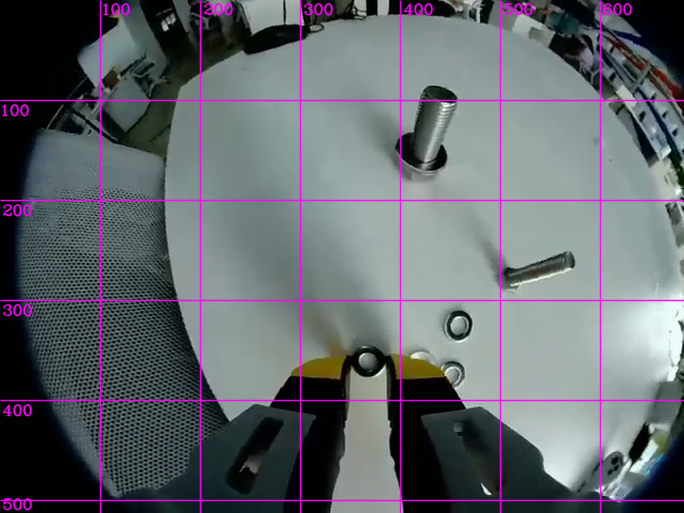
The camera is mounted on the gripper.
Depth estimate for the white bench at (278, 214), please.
Around 140 mm.
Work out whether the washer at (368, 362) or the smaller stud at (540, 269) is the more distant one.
The washer.
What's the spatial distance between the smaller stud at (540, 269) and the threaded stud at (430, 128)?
Around 94 mm.
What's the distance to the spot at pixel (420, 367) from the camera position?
Around 90 mm.
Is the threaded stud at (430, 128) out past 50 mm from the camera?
Yep.
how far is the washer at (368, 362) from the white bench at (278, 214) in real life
Around 108 mm.
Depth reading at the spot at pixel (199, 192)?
Around 148 mm.
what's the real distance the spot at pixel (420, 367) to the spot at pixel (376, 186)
Around 111 mm.
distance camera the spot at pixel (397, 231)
Around 136 mm.
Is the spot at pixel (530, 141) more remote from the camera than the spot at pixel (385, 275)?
Yep.
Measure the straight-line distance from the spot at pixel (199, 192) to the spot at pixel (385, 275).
Around 163 mm.
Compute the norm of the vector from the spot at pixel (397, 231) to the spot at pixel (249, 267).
Around 96 mm.
